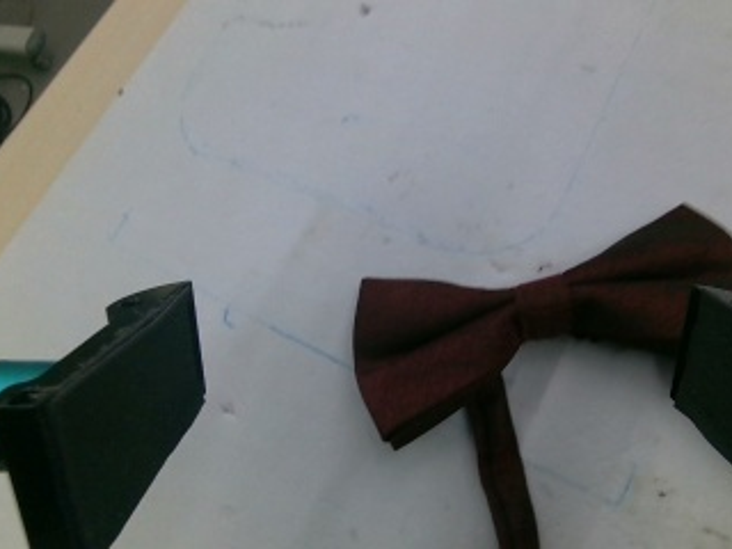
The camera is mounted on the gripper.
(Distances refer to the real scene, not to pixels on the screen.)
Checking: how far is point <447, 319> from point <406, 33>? approximately 13.5 centimetres
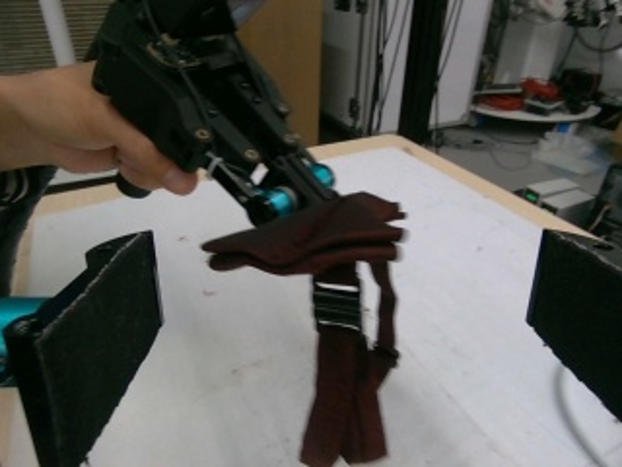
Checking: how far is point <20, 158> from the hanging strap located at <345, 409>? approximately 22.1 centimetres
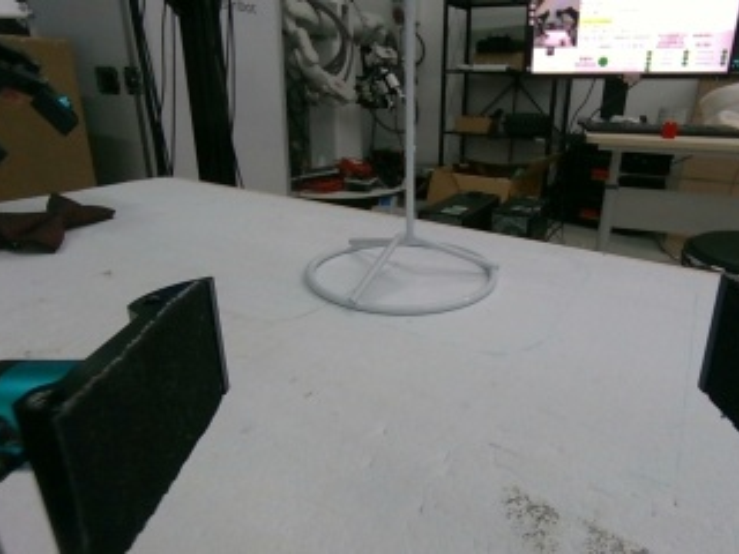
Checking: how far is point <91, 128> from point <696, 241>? approximately 247.4 centimetres
